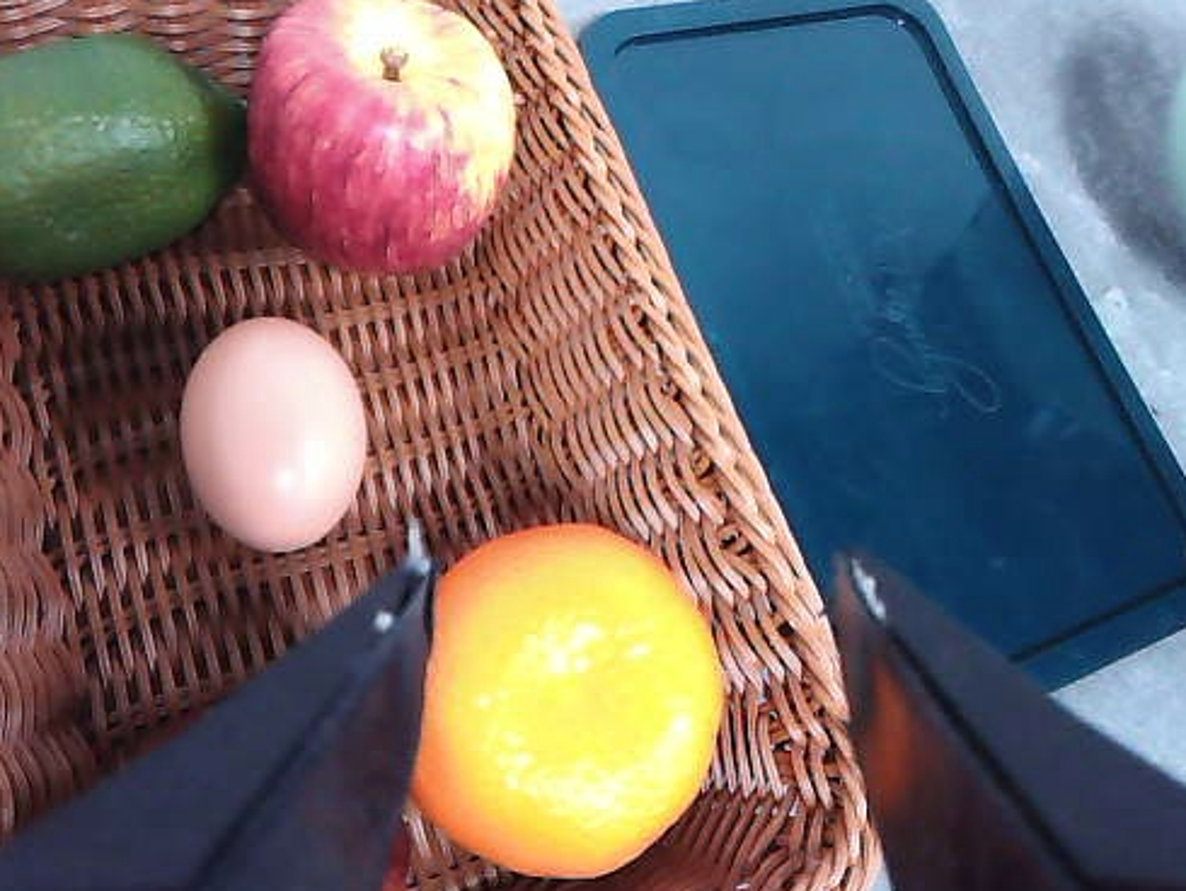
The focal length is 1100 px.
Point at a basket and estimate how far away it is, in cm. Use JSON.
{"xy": [47, 604], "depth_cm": 26.2}
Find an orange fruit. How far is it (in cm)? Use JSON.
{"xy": [574, 674], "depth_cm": 24.3}
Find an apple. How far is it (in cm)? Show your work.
Pixel: (381, 95)
Edge pixels: (250, 131), (514, 131)
Size in pixels = 514 - 250 = 264 px
True size ≈ 6.8 cm
Depth = focal length * true size / size in pixels = 1100 * 6.8 / 264 = 28.3 cm
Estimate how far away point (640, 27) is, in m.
0.409
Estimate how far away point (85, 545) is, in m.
0.277
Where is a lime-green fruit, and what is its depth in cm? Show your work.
Pixel: (64, 156)
Edge pixels: (37, 46), (98, 268)
Size in pixels = sqrt((98 - 37)^2 + (268 - 46)^2) = 230 px
True size ≈ 5.6 cm
Depth = focal length * true size / size in pixels = 1100 * 5.6 / 230 = 26.8 cm
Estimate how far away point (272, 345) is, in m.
0.274
